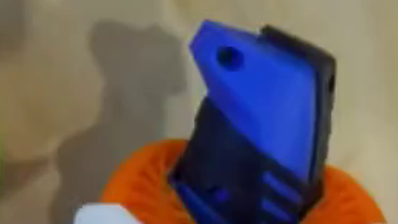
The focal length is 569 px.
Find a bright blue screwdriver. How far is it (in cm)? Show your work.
Pixel: (255, 136)
Endpoints: (174, 167), (321, 188)
Size in the image = √((321 - 174)² + (188 - 167)²) = 148 px
True size ≈ 4.5 cm
Depth = focal length × true size / size in the image = 569 × 4.5 / 148 = 17.3 cm
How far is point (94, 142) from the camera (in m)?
0.219
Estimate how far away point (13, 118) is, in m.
0.195
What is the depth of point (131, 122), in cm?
23.0
